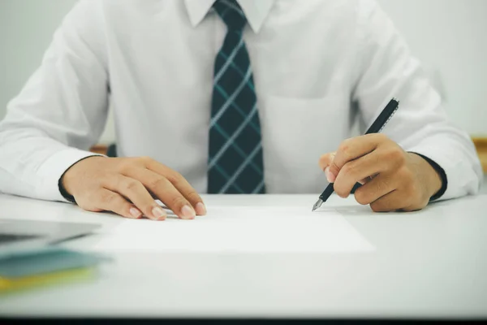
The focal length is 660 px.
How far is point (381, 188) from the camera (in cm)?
62.3
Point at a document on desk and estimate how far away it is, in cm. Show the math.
Pixel: (238, 233)
Edges: (99, 238), (359, 233)
Apparent span = sqrt((359 - 99)^2 + (238 - 233)^2) = 260 px
True span: about 21.0 cm
Distance = focal length * true span / apparent span = 660 * 21.0 / 260 = 53.3 cm
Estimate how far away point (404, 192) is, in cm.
62.3
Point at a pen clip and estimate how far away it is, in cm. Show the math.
Pixel: (390, 118)
Edges: (379, 132), (398, 101)
Apparent span = sqrt((398 - 379)^2 + (132 - 101)^2) = 36 px
True span: about 3.5 cm
Distance = focal length * true span / apparent span = 660 * 3.5 / 36 = 64.2 cm
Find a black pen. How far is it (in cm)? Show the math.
Pixel: (371, 130)
Edges: (313, 210), (397, 100)
Apparent span = sqrt((397 - 313)^2 + (210 - 100)^2) = 138 px
True span: about 13.5 cm
Distance = focal length * true span / apparent span = 660 * 13.5 / 138 = 64.6 cm
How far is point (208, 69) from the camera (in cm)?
87.4
